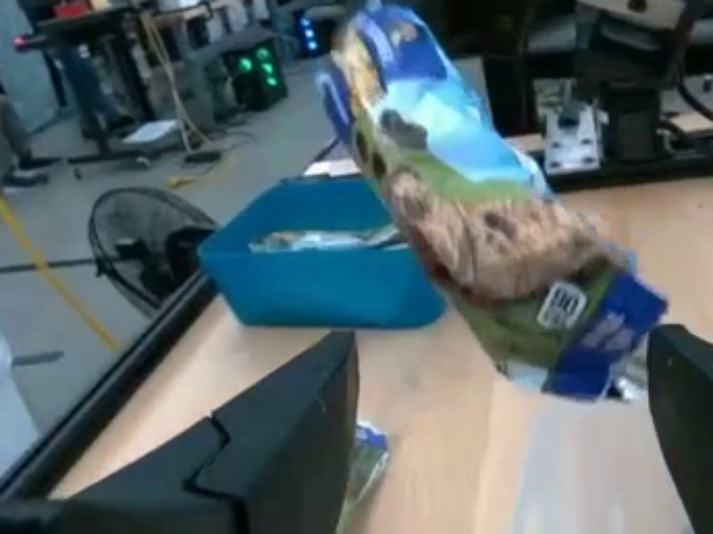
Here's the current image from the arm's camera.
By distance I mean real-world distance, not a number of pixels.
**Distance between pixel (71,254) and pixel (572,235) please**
A string stretched from pixel (71,254) to pixel (572,235) would measure 354.7 cm.

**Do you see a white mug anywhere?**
Nope

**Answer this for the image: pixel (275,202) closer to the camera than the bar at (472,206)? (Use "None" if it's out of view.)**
Nope

